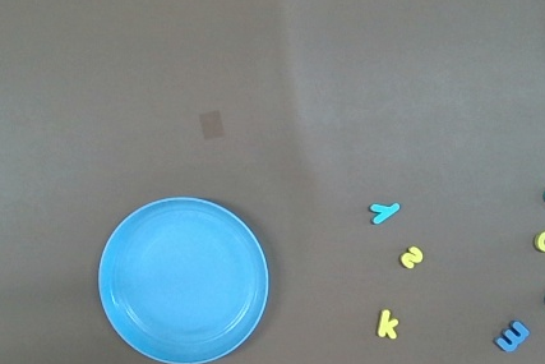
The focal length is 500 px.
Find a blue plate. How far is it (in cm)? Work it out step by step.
Pixel: (184, 267)
Endpoints: (98, 281), (267, 281)
Apparent size = 267 - 98 = 169 px
Real size ≈ 19.7 cm
Depth = focal length * real size / apparent size = 500 * 19.7 / 169 = 58.3 cm
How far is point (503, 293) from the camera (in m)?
0.594
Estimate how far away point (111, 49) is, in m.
0.570
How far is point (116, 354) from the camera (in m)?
0.611
